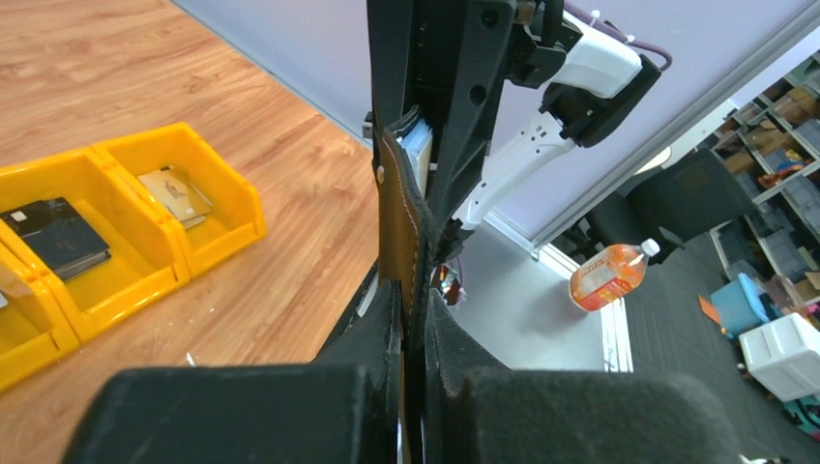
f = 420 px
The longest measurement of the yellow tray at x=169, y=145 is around nineteen centimetres.
